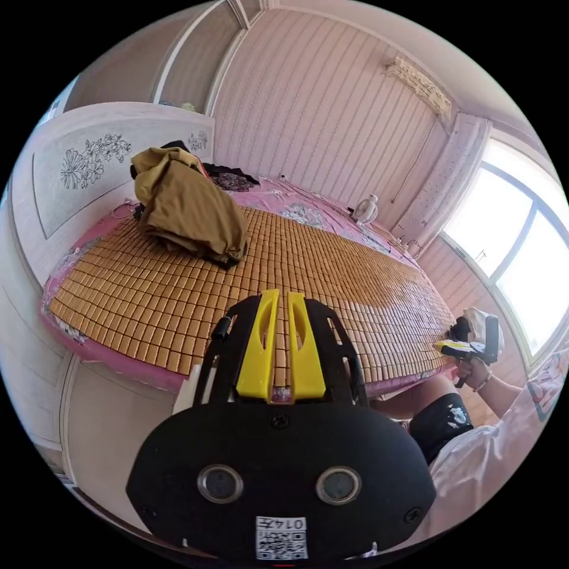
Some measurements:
the depth at the point at (210, 268)? In cm, please.
=> 45.4 cm from the camera.
Give me the depth of the point at (380, 172). In cm, please.
=> The camera is 158.6 cm from the point at (380, 172).
For this image, determine the depth of the point at (172, 248). In cm, please.
=> Maybe 44.9 cm.
Which of the two, the point at (294, 142) or the point at (178, 348), is further from the camera?
=> I think the point at (294, 142).
Quick sanity check: the point at (170, 194) more than 20 cm out from the camera? Write 1 for yes and 0 for no.
=> 1
How far into the scene is the point at (325, 184), counting from the camera? In cm, please.
=> Its depth is about 173.3 cm.
